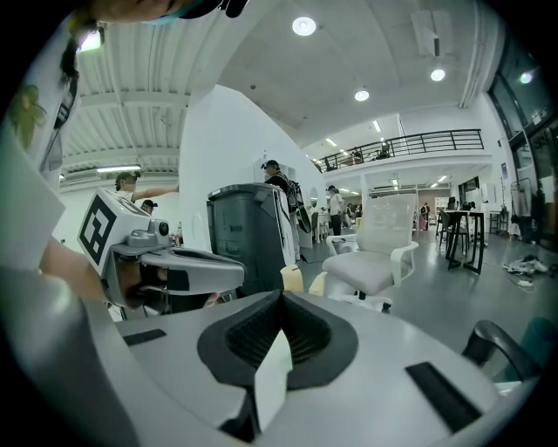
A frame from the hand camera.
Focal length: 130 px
**Compute the depth of point (x=194, y=251) in camera coordinates. Use m.**
0.15

**is point (x=251, y=165) more distant from the lens than point (x=333, y=131)
(yes/no)**
no

**Say whether point (x=267, y=197) is located less than 0.51 metres from the camera that shot this. (yes/no)**
no

**From this vantage point, how far off is point (x=386, y=204)? Use m.**
0.83

